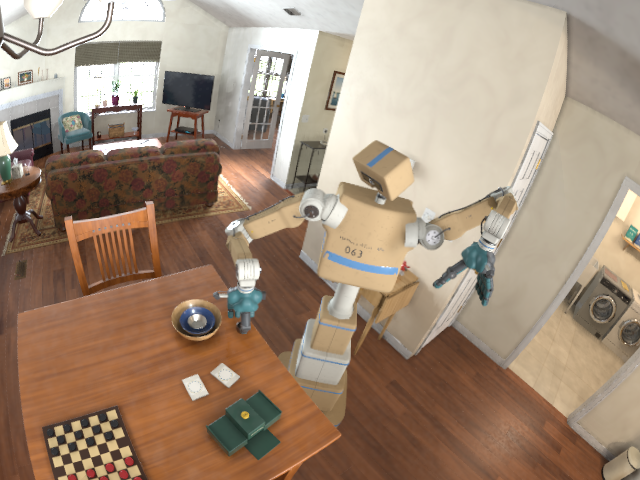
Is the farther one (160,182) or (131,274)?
(160,182)

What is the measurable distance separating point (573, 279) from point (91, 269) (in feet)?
14.096

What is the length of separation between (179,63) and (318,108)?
3.340 m

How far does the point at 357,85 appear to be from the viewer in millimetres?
2355

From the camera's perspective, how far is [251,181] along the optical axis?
4798mm

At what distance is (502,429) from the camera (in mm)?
1973

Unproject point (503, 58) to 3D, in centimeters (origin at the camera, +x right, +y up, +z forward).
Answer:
(110.7, 109.5, 144.2)

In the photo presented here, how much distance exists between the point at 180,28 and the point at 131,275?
567.2 centimetres

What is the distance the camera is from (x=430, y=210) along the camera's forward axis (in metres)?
2.108

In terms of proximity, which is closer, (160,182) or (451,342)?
(451,342)

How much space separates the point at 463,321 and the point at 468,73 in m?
2.323

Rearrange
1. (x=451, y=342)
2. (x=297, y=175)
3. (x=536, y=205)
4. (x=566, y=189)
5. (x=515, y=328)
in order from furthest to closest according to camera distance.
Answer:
(x=297, y=175) → (x=451, y=342) → (x=515, y=328) → (x=536, y=205) → (x=566, y=189)

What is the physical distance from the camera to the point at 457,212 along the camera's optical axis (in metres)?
1.164

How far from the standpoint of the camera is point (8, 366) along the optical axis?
4.461 ft

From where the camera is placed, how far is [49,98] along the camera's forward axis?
3680 mm

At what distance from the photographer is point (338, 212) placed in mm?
1148

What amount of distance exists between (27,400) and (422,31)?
289.3 centimetres

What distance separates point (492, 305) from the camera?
8.590 feet

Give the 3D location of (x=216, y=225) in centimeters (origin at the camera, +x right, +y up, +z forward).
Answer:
(-122.2, 17.1, 356.3)

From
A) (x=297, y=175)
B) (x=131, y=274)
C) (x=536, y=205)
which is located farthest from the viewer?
(x=297, y=175)

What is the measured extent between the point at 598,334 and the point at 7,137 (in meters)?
7.703

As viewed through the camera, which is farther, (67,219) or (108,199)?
(108,199)

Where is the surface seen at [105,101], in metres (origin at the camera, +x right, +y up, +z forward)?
(-3.931, 2.538, 4.412)
